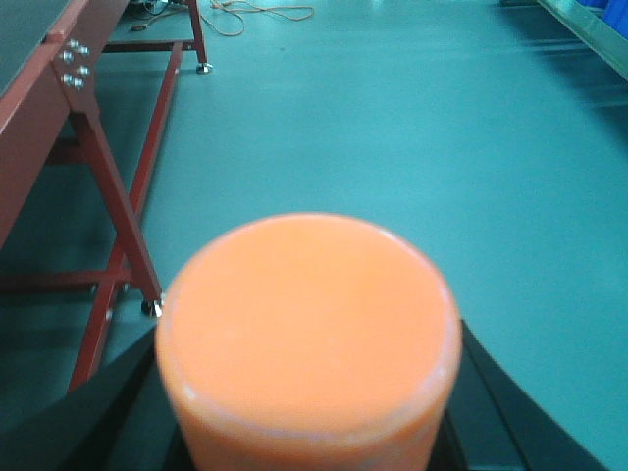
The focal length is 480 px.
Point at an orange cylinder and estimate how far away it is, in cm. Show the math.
Pixel: (309, 335)
Edges: (155, 342), (460, 342)
Apparent size = 460 - 155 = 305 px
True size ~ 5.1 cm
Depth = focal length * true size / apparent size = 480 * 5.1 / 305 = 8.0 cm
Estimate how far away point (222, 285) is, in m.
0.090
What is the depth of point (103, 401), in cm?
8.7
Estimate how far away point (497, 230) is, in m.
1.544
